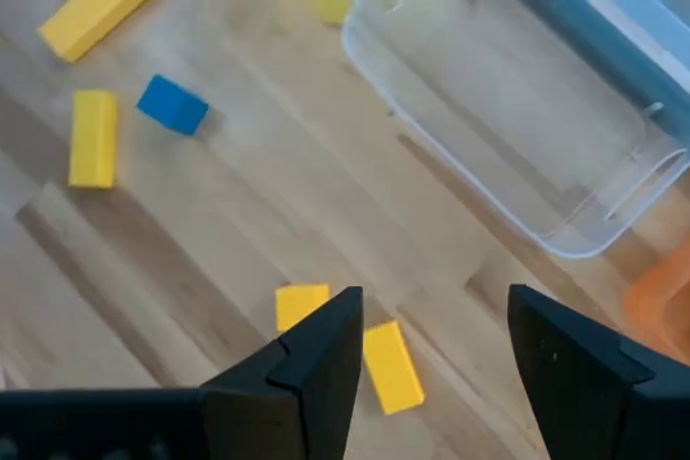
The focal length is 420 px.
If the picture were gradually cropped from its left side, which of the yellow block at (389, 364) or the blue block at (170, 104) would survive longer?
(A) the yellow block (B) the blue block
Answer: A
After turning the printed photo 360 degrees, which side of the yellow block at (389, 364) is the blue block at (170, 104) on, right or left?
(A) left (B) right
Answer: A
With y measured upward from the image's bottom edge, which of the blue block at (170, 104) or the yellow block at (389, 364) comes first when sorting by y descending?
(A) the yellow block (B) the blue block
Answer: B
